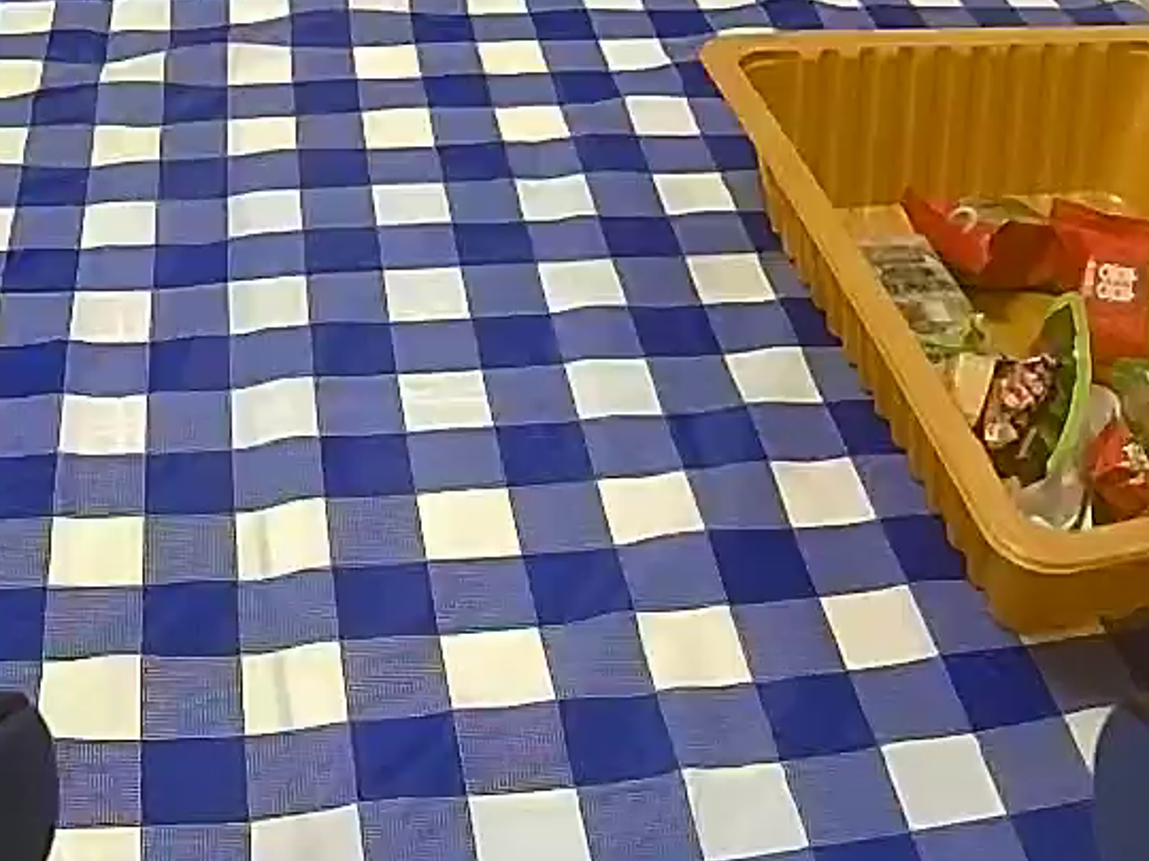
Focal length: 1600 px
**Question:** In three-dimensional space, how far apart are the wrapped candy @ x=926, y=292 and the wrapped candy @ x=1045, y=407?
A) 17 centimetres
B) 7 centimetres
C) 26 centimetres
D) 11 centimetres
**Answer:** B

